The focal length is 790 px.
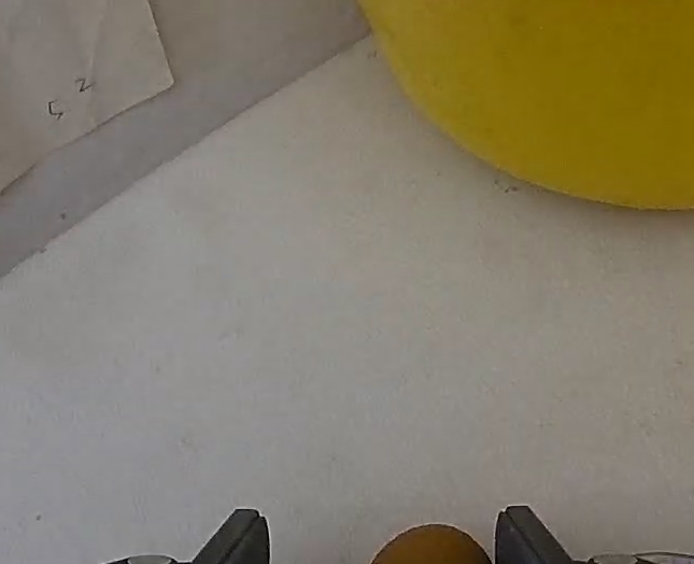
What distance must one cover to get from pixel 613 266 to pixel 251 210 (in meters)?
0.112

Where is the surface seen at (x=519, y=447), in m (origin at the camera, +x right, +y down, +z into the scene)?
(0.040, 0.038, 0.181)

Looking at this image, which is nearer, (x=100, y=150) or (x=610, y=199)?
(x=610, y=199)

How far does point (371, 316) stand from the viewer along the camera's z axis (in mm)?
214

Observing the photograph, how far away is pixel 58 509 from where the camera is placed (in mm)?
196

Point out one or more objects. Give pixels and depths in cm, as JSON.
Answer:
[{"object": "white table", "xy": [267, 326], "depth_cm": 22.0}]

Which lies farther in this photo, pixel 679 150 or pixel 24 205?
pixel 24 205

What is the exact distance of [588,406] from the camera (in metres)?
0.184

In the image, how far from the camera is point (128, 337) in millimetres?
228

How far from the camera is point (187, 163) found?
273mm

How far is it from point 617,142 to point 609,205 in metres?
0.043

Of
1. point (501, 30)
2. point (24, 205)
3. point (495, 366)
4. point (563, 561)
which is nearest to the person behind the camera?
point (563, 561)

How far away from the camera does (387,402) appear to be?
0.644ft

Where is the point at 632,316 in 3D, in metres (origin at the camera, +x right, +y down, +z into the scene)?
(0.073, 0.008, 0.196)

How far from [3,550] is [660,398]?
0.565ft

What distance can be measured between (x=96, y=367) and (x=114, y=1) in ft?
0.368

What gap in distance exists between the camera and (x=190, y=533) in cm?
18.5

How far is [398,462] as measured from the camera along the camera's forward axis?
0.186 meters
